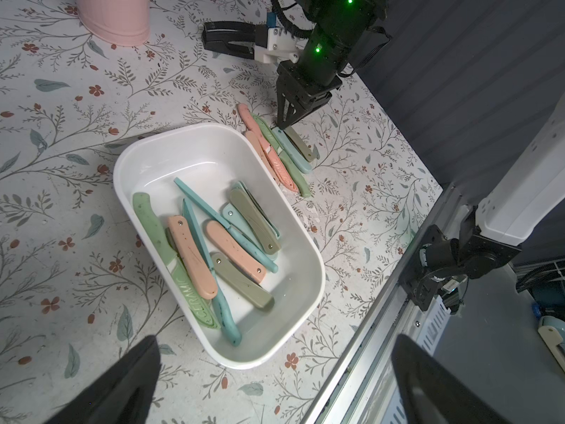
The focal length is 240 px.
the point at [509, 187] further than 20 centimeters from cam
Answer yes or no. yes
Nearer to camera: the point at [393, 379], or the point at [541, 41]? the point at [393, 379]
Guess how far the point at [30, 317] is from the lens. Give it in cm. around 20.4 centimeters
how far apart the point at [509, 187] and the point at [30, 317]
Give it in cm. around 56.2 centimeters
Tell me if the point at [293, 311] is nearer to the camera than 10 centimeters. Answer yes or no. no
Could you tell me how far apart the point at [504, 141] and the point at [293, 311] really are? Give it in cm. around 64.1 centimeters
